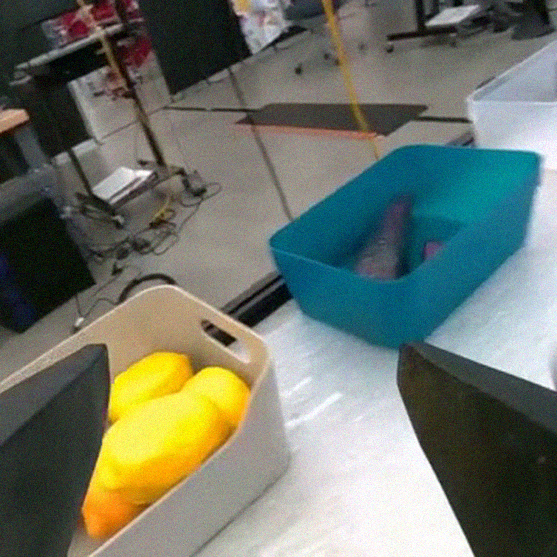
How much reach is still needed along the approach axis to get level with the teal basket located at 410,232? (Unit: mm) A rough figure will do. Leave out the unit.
329
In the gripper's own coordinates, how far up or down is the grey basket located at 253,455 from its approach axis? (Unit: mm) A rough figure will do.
124 down
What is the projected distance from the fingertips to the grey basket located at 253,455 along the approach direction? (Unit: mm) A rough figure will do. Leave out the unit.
125
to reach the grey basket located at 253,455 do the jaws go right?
yes
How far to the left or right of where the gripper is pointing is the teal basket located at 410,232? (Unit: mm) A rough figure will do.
168 to the right
